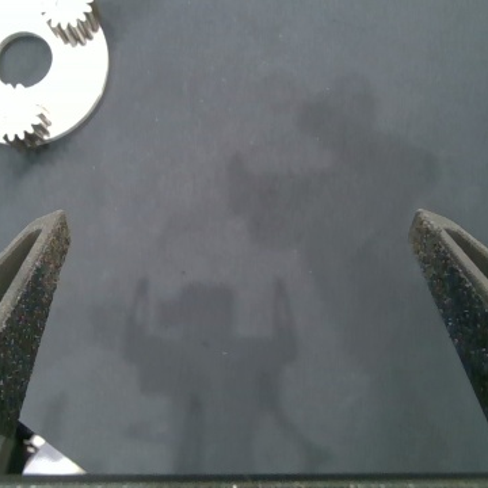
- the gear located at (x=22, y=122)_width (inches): 1.6
